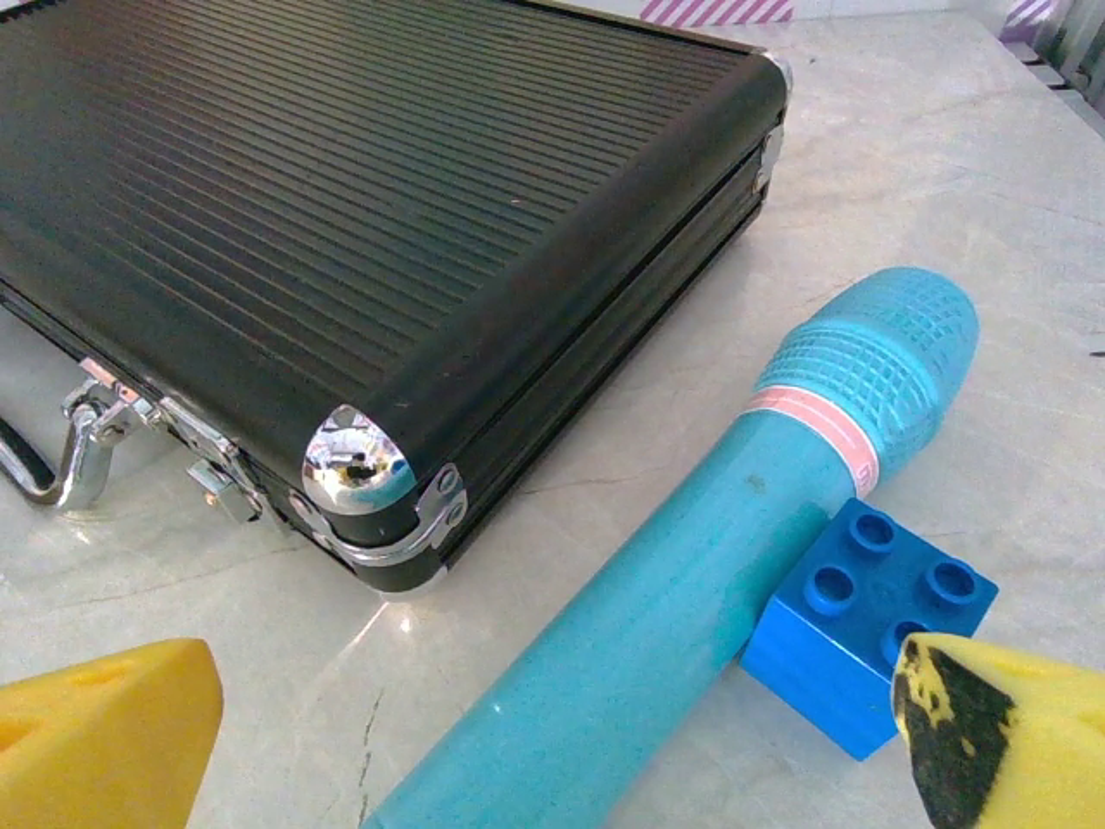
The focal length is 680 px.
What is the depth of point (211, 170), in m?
0.19
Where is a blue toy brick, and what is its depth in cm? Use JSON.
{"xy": [874, 613], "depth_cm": 12.8}
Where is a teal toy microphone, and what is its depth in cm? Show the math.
Location: (726, 534)
Endpoints: (634, 535), (750, 635)
Size in pixels = √((750 - 634)² + (635 - 535)²) = 153 px
Real size ≈ 3.2 cm
Depth = focal length × real size / size in pixels = 680 × 3.2 / 153 = 14.2 cm
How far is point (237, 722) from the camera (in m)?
0.16
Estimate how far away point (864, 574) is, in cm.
13.3
